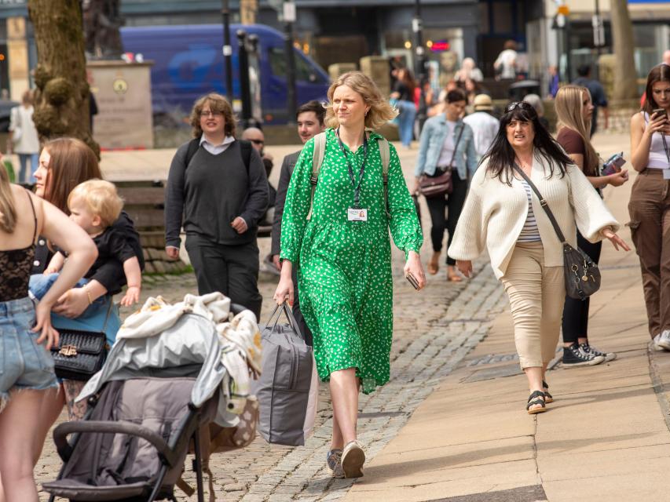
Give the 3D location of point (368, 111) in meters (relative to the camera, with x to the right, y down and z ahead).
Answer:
(0.17, -0.69, 13.01)

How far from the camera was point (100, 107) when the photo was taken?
2264 inches

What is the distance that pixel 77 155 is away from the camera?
11.4 m

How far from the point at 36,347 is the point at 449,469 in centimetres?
319

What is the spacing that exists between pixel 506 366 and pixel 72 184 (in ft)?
23.8

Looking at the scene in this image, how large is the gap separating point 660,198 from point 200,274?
3.06m

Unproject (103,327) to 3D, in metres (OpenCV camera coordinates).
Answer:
(-0.95, 0.31, 10.78)

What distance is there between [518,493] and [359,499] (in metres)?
0.96

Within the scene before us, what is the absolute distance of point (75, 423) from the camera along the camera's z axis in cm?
911

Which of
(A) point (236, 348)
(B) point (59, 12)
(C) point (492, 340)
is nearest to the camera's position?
(A) point (236, 348)

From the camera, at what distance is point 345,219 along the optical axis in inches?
501

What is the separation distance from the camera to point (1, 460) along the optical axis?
9.81m

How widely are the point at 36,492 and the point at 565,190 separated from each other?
5296 millimetres

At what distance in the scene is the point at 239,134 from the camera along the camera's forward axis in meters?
45.8

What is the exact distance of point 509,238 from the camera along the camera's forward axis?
14.3m

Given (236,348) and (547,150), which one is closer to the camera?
(236,348)

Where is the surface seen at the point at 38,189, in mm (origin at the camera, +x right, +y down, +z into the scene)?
(-1320, -275, 11721)

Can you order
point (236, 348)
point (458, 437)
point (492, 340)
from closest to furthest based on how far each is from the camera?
1. point (236, 348)
2. point (458, 437)
3. point (492, 340)

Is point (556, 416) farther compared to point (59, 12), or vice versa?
point (59, 12)

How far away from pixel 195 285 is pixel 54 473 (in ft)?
42.4

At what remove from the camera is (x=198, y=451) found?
966cm

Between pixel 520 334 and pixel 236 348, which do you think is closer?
pixel 236 348

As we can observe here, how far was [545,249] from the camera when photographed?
47.3 feet
